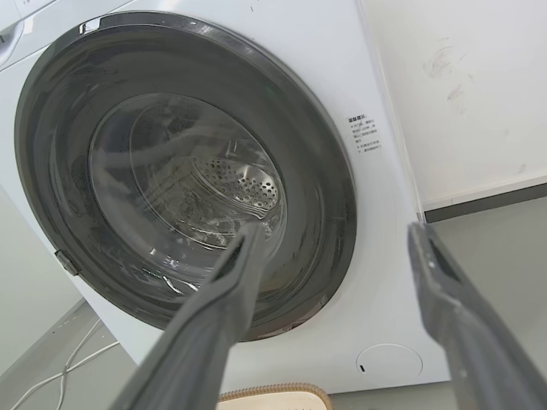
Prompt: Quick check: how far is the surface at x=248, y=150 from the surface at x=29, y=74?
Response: 27.7cm

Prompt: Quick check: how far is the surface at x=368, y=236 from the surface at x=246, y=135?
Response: 21.5cm

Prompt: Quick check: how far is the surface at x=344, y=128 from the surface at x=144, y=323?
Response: 51.5cm

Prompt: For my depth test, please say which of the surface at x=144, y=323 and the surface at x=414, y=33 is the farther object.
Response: The surface at x=414, y=33

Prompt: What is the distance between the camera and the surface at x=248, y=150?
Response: 52.3cm

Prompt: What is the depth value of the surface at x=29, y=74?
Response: 49.0cm

